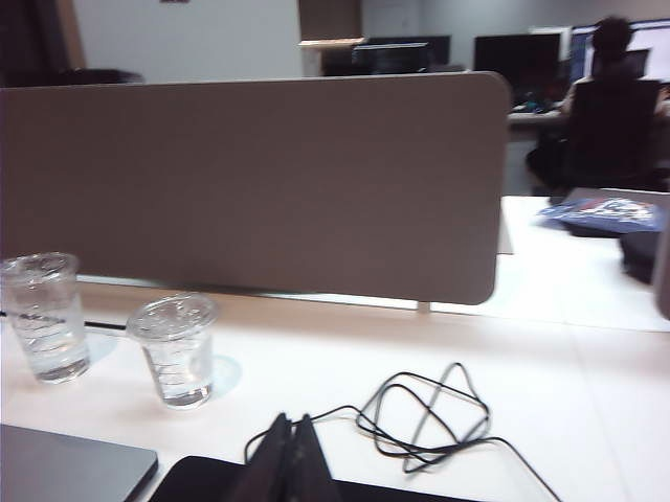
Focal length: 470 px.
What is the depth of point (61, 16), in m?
1.941
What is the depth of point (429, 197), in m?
0.660
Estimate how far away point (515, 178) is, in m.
3.747
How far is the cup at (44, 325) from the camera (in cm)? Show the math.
Real size ≈ 15.9 cm
Endpoints: (37, 255), (51, 382)
Apparent size = √((51 − 37)² + (382 − 255)²) = 128 px
Depth = focal length × real size ÷ apparent size = 470 × 15.9 ÷ 128 = 58.4 cm
